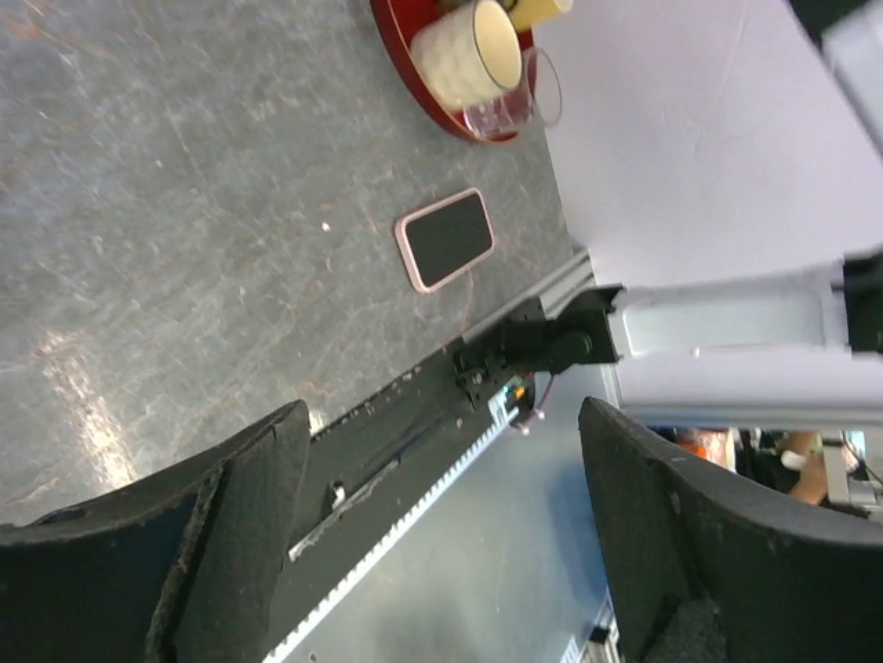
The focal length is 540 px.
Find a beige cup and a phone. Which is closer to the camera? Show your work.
Beige cup: at (467, 54), depth ≈ 49.6 cm
Phone: at (446, 235), depth ≈ 56.5 cm
Comparison: 49.6 < 56.5
Closer to the camera: beige cup
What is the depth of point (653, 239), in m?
0.806
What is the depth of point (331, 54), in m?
0.466
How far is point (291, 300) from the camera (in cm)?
41.7
